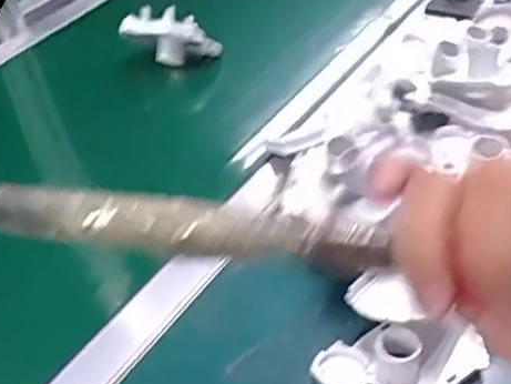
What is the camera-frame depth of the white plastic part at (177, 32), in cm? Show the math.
Edges: (143, 5), (213, 59)
Real size parallel to the image plane ≈ 9.6 cm
Size in the image = √((213 - 143)² + (59 - 5)²) = 88 px
Focal length ≈ 660 px
Depth = focal length × real size / size in the image = 660 × 9.6 / 88 = 72.0 cm
